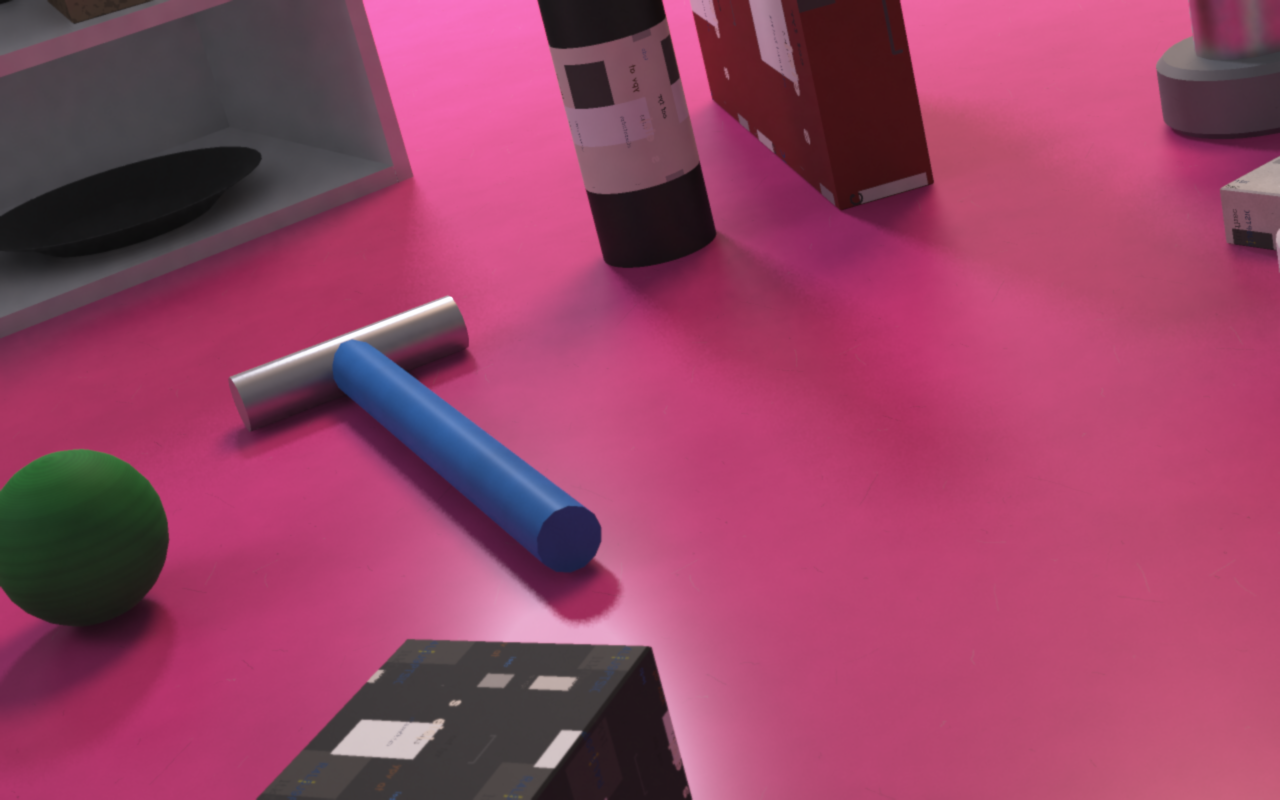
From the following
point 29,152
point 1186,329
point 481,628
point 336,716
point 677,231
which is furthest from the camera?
point 29,152

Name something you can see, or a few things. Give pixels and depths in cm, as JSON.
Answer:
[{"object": "plate", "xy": [125, 203], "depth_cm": 132.3}, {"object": "ball", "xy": [80, 537], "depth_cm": 71.0}]

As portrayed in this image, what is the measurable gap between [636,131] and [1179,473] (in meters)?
0.39

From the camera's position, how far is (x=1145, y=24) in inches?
46.80

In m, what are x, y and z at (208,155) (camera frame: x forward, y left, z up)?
(1.339, 0.294, 0.167)

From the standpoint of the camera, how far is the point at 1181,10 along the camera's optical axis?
3.933ft

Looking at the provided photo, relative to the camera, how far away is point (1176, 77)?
962 mm

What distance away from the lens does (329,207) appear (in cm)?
124.2

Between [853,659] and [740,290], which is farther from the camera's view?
[740,290]

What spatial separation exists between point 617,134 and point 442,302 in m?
0.12

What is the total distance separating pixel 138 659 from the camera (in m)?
0.71

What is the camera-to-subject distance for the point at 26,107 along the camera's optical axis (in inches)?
55.59

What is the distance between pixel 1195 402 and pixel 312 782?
371mm

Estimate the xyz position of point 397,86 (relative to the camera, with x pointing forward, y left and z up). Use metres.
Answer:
(1.545, 0.191, 0.247)

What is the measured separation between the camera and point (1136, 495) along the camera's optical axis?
64.8cm

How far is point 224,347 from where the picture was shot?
1.03 metres

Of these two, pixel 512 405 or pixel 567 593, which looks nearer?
pixel 567 593

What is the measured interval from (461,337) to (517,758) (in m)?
0.48
